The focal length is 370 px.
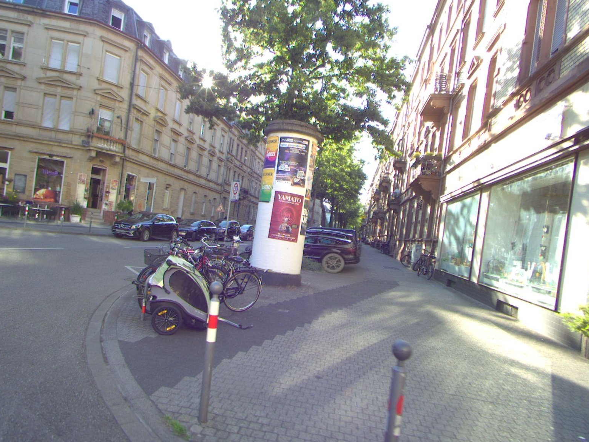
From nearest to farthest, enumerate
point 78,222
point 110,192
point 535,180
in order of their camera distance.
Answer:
point 535,180, point 78,222, point 110,192

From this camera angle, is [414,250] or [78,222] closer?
[414,250]

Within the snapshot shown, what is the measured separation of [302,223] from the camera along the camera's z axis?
9985 millimetres

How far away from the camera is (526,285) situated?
819cm

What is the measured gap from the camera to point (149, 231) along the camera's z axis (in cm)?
1909

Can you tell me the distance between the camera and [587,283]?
6177mm

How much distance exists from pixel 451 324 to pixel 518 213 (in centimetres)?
524

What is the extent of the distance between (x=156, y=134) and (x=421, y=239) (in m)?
21.4

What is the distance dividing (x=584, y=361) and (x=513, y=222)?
583 cm

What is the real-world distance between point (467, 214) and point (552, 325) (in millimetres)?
8959

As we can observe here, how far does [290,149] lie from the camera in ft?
32.0

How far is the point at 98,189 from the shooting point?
97.6ft

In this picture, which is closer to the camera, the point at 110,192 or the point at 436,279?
the point at 436,279

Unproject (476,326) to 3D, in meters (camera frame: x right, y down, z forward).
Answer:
(3.46, 1.95, 7.31)

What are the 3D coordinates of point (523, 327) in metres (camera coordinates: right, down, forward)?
(4.54, 2.06, 7.66)

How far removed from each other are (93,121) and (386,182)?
109 ft

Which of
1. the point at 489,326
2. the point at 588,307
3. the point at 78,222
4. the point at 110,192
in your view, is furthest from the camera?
the point at 110,192

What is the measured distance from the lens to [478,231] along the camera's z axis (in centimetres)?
1158

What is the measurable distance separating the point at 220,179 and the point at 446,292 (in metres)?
36.0

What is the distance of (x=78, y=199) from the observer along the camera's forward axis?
77.0 feet

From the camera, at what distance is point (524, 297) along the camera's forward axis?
8.26 metres

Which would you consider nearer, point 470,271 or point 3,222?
point 470,271

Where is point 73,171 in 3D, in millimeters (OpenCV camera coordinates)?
(-14282, -3055, 23411)
